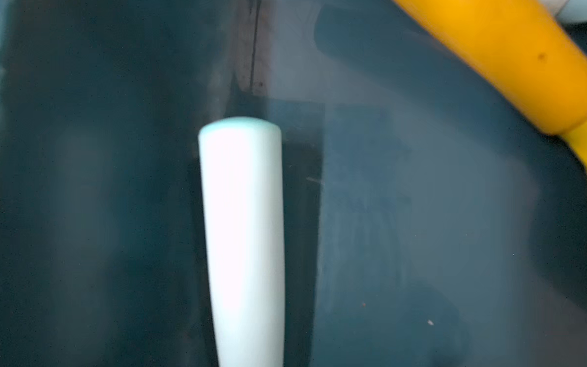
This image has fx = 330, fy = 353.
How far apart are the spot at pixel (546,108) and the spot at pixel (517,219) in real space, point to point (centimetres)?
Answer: ~3.3 centimetres
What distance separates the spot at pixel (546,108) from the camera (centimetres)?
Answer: It's about 9.6 centimetres away.
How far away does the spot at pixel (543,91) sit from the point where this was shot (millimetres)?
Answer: Maybe 94 millimetres.
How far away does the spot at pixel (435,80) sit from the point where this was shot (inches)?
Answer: Looks like 4.6 inches.
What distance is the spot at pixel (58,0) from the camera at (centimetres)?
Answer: The depth is 6.7 centimetres.
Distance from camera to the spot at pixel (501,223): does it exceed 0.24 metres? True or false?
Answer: false
